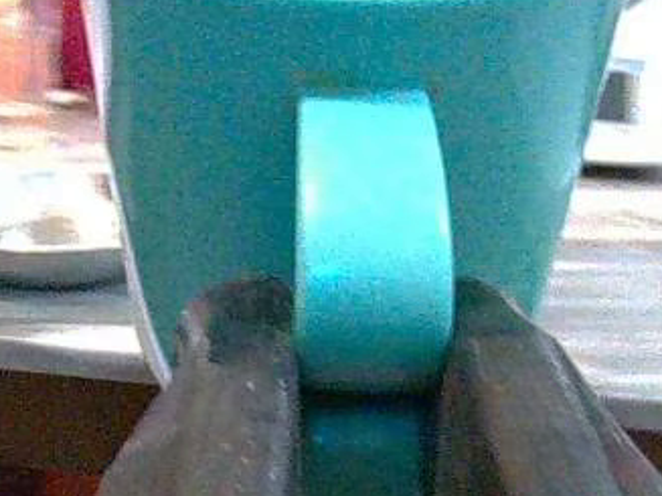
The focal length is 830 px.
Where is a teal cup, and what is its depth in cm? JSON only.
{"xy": [351, 53], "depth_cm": 8.5}
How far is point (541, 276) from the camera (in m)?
0.122
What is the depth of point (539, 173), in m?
0.103
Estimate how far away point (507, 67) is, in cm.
8.9
